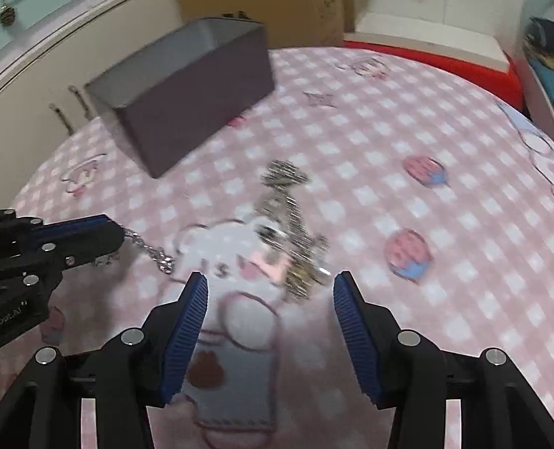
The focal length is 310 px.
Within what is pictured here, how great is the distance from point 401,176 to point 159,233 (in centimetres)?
16.4

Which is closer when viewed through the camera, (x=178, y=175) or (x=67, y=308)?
(x=67, y=308)

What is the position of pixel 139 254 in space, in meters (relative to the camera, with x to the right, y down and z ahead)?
(-0.089, 0.021, 0.185)

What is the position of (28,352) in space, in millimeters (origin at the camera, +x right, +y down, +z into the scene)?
(-172, 95, 149)

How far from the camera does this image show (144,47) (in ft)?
0.751

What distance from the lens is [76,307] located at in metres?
0.167

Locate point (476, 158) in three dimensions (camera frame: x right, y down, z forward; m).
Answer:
(0.146, -0.046, 0.188)

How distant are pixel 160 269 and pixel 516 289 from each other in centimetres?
21.0

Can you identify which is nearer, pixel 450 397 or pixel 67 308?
pixel 450 397

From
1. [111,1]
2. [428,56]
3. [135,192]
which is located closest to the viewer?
[135,192]

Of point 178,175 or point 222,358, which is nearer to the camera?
point 222,358

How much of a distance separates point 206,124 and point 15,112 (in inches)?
24.10

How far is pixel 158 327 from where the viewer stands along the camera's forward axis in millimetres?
84

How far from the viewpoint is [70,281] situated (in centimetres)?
17.9

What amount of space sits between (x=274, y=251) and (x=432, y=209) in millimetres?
99

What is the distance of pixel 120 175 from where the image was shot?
23.1 centimetres

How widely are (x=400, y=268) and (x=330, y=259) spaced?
3.9 centimetres

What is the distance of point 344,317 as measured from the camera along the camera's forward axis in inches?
4.23

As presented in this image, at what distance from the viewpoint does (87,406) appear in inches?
5.10

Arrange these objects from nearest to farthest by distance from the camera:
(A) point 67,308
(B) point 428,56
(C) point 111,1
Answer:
1. (A) point 67,308
2. (C) point 111,1
3. (B) point 428,56

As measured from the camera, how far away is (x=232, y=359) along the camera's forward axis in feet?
0.465

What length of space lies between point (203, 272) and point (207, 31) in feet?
0.800

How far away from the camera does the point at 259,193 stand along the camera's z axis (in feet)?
0.651
